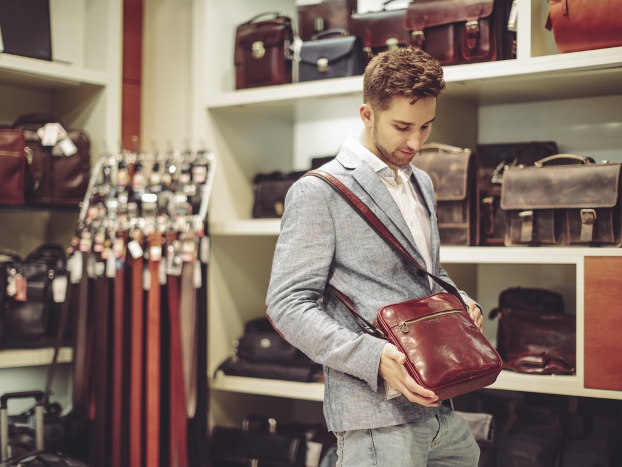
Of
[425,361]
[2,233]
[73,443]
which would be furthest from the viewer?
[2,233]

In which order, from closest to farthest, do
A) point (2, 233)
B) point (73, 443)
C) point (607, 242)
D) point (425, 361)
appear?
1. point (425, 361)
2. point (607, 242)
3. point (73, 443)
4. point (2, 233)

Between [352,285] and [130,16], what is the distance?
264cm

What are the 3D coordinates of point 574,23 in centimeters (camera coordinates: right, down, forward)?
(92, -73, 236)

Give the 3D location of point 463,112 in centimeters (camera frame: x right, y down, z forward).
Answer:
(70, -56, 312)

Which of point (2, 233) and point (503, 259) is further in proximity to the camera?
point (2, 233)

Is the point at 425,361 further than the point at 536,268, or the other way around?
the point at 536,268

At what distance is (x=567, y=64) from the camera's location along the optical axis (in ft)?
7.88

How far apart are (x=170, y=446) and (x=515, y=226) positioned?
1695mm

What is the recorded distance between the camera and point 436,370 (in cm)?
156

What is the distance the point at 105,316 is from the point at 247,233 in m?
0.71

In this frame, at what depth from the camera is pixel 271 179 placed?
3286mm

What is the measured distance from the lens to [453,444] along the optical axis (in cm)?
178

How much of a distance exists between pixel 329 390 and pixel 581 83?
67.6 inches

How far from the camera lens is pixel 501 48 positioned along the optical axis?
263 centimetres

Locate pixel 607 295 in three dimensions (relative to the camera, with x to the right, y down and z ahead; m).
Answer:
(1.03, 0.22, 2.36)

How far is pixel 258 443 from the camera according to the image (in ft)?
9.85

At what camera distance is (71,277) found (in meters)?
2.94

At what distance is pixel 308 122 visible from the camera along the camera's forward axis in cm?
367

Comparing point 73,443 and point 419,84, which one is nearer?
point 419,84

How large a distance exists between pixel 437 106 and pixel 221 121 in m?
1.04

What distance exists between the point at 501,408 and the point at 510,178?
3.28 ft

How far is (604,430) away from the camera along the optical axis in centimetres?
258
